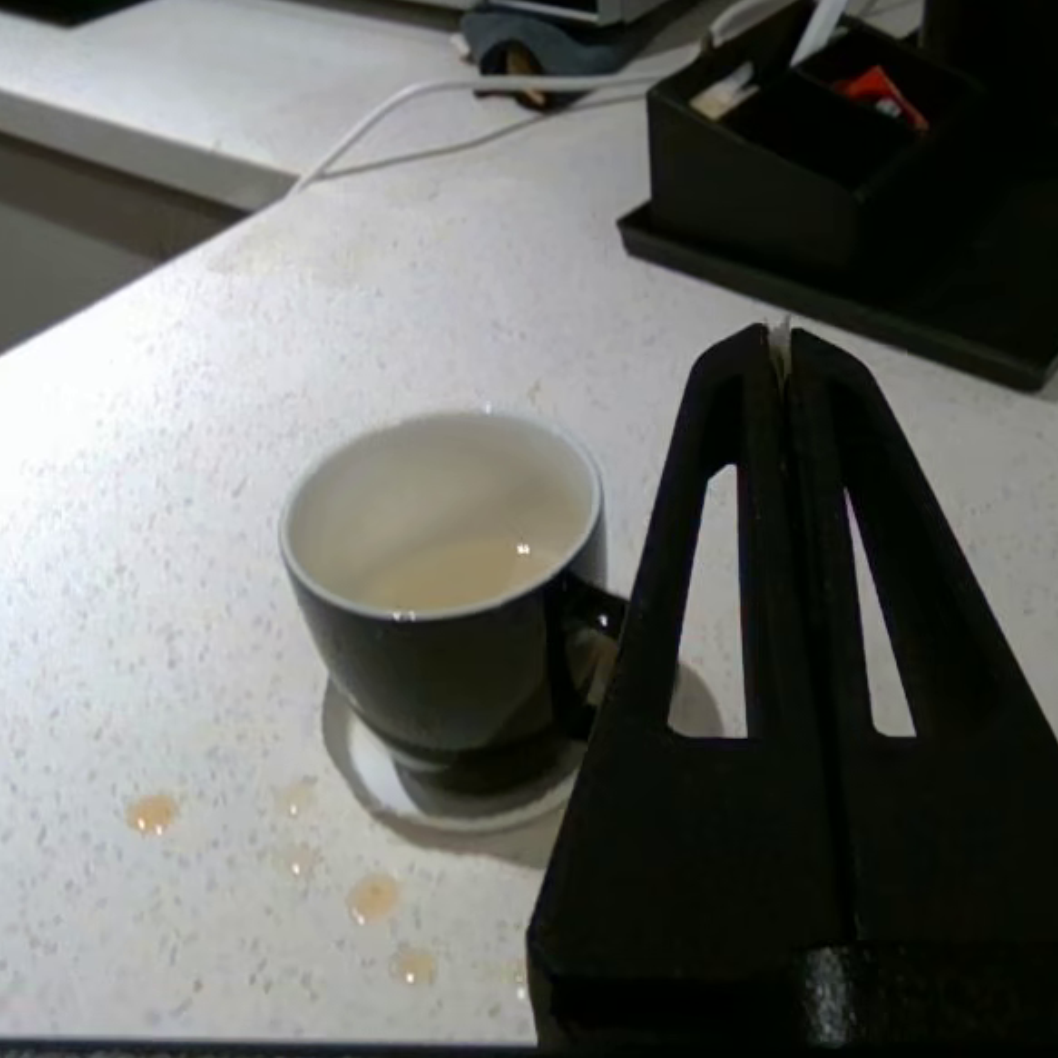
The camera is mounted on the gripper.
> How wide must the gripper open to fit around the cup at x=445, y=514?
around 3.2 in
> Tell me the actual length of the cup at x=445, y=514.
around 4.6 in
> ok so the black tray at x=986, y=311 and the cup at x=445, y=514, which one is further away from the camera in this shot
the black tray
